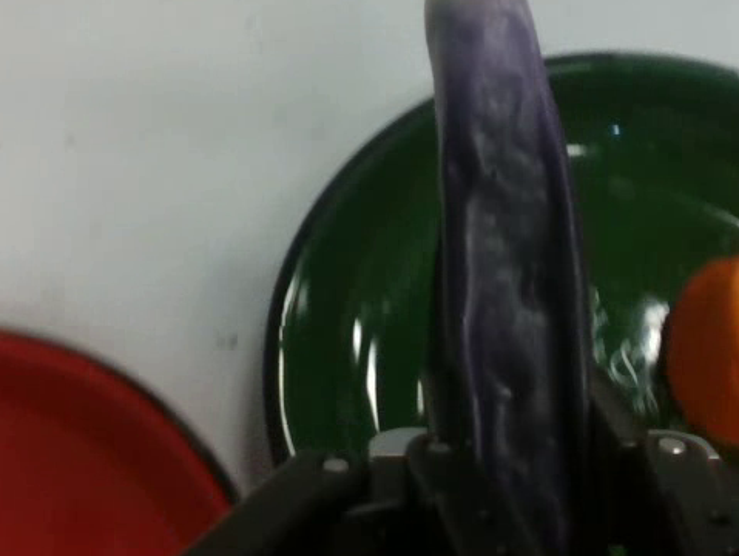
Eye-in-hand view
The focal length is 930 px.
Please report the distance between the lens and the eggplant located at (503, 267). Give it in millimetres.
164

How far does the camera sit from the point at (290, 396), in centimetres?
29.1

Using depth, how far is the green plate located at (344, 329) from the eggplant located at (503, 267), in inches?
6.1

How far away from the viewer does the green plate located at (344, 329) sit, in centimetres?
31.5

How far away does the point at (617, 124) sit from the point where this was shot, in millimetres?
337

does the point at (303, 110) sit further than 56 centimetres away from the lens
No

